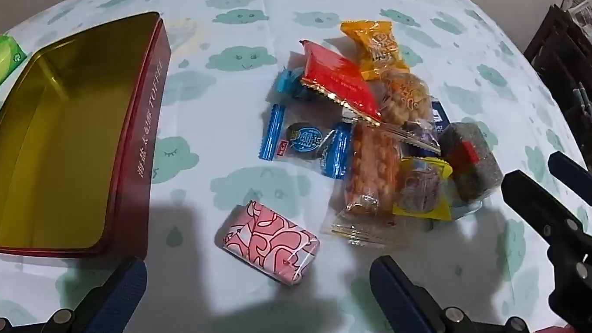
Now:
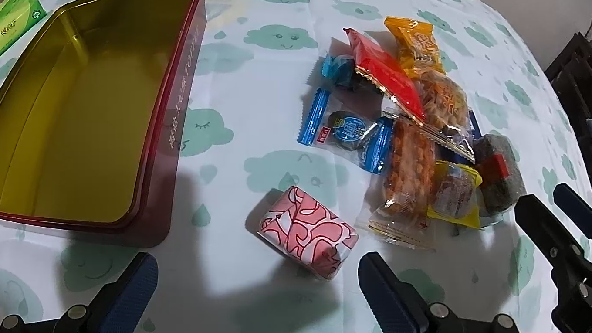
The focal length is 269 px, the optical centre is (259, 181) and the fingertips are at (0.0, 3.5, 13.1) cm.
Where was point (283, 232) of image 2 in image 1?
[244, 245]
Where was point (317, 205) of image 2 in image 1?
[275, 216]
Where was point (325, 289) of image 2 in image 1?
[293, 295]
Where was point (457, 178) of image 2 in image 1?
[421, 172]
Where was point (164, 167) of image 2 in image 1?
[136, 194]
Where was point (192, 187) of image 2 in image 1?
[164, 211]
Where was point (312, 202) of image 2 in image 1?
[270, 214]
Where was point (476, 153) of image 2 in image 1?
[442, 144]
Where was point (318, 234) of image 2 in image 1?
[277, 243]
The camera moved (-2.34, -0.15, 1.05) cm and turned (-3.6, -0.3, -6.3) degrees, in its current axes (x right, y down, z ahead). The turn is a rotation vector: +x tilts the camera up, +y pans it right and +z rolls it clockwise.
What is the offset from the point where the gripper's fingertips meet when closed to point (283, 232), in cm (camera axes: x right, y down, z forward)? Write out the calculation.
Same point in image 1: (244, 245)
Lens distortion: small
With the camera's turn undone = (244, 245) rotated by (3.6, 0.3, 6.3) degrees = (240, 225)
Shift in x = 240 - 283 = -43 px
Pixels from centre = 240 - 259 = -19 px
Depth = (focal length * move right - pixels from centre * move ahead) / shift = (269 * (-2.34) - (-19) * 1.05) / (-43) = (-629.46 - (-19.95)) / (-43) = -609.51 / (-43) = 14.2 cm
Right of the camera = (x - centre x) * depth / focal length = (283 - 259) * 14.2 / 269 = 1.3 cm
Down from the camera = (y - centre y) * depth / focal length = (232 - 181) * 14.2 / 269 = 2.7 cm
From the fingertips = (right, down, depth) - fingertips = (1.3, 2.7, 14.2) - (0.0, 3.5, 13.1) = (1.3, -0.8, 1.1) cm
Between the fingers? maybe
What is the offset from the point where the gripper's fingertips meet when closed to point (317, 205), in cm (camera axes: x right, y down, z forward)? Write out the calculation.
Same point in image 1: (275, 216)
Lens distortion: small
With the camera's turn undone = (275, 216) rotated by (3.6, 0.3, 6.3) degrees = (273, 201)
Shift in x = 273 - 317 = -44 px
Pixels from centre = 273 - 259 = 14 px
Depth = (focal length * move right - pixels from centre * move ahead) / shift = (269 * (-2.34) - 14 * 1.05) / (-44) = (-629.46 - 14.7) / (-44) = -644.16 / (-44) = 14.6 cm
Right of the camera ≈ 3.3 cm
Down from the camera ≈ 1.3 cm
From the fingertips = (right, down, depth) - fingertips = (3.3, 1.3, 14.6) - (0.0, 3.5, 13.1) = (3.3, -2.2, 1.5) cm
Between the fingers? no
